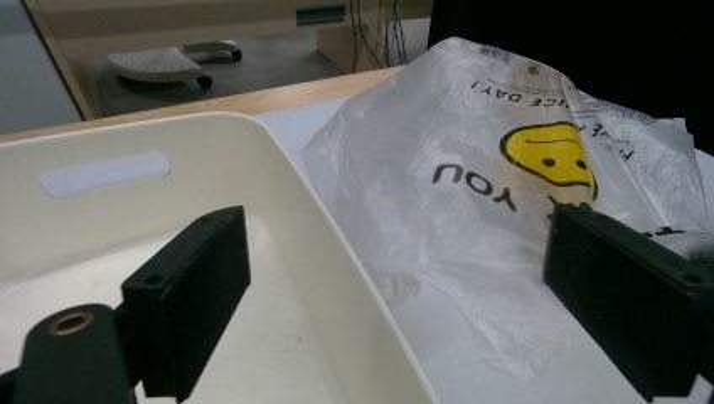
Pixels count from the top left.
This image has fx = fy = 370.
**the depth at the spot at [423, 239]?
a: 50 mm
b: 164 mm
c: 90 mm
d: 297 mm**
d: 297 mm

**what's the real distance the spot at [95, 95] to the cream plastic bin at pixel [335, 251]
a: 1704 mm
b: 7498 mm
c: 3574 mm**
a: 1704 mm

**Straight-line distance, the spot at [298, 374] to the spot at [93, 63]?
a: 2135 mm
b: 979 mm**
a: 2135 mm

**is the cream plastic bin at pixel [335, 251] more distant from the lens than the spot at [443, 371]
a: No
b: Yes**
a: No

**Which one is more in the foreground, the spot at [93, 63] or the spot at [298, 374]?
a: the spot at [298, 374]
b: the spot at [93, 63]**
a: the spot at [298, 374]

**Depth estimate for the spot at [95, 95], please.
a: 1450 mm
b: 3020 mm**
a: 1450 mm

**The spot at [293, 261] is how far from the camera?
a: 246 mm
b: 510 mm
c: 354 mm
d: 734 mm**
a: 246 mm

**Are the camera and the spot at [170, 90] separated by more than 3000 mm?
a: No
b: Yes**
a: No

